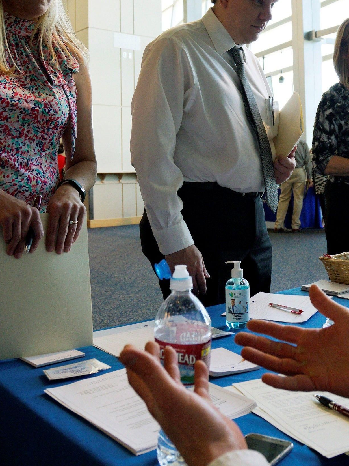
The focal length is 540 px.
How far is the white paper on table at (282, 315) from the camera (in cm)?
146.0
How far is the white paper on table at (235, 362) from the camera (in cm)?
105.2
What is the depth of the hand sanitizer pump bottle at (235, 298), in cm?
132.2
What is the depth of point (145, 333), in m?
1.250
